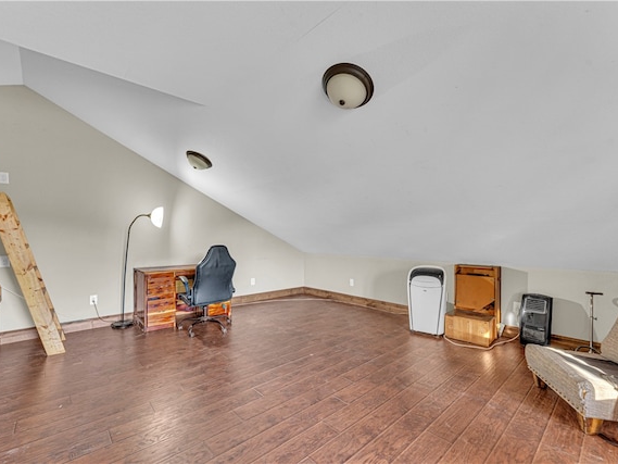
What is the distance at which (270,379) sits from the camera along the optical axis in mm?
2596

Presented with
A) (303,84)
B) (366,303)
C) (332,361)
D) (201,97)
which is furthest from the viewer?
(366,303)

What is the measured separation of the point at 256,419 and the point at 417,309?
2445 mm

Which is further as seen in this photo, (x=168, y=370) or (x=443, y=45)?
(x=168, y=370)

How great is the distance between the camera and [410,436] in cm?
190

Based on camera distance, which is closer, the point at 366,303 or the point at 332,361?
the point at 332,361

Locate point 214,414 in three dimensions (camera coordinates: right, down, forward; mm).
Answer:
(-633, 1215, 2085)

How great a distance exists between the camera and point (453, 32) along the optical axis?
1487 millimetres

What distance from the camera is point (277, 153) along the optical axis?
290cm

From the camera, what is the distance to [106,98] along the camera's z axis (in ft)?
9.83

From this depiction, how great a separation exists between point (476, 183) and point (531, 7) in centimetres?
133

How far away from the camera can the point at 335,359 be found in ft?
9.97

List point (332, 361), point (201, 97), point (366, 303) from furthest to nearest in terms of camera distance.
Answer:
point (366, 303) → point (332, 361) → point (201, 97)

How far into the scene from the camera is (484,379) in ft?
8.71

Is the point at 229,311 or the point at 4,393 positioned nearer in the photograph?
the point at 4,393

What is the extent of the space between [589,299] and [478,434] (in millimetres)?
2299

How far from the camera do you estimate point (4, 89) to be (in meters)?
3.28

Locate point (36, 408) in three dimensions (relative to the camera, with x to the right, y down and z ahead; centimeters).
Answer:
(-188, 121, 212)

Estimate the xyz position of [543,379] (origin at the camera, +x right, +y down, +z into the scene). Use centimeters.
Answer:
(174, 110, 241)

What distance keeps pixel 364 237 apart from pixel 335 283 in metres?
1.65

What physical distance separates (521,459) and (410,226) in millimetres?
2201

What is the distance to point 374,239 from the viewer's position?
4.22 meters

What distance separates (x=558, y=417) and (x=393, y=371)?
3.66 feet
